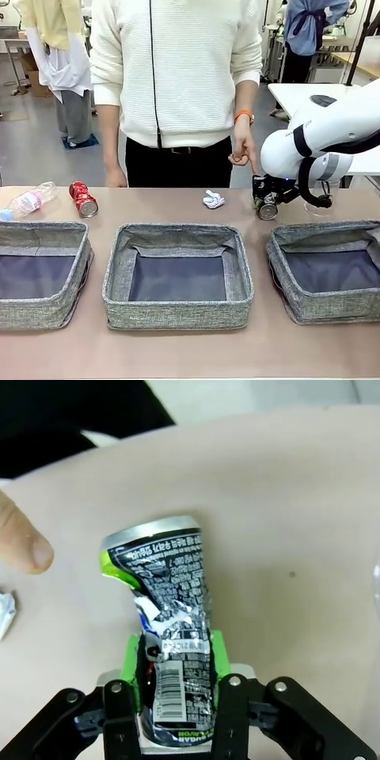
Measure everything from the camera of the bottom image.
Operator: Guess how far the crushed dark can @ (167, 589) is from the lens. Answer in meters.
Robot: About 0.124 meters
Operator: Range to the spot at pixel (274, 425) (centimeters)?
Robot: About 14.6 centimeters
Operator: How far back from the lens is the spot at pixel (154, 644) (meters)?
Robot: About 0.128 meters
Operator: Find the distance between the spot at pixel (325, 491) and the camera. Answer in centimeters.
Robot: About 14.8 centimeters
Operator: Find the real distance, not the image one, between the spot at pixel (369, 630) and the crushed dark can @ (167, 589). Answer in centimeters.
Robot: About 13.1 centimeters
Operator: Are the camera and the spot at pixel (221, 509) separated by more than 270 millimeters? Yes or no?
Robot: No
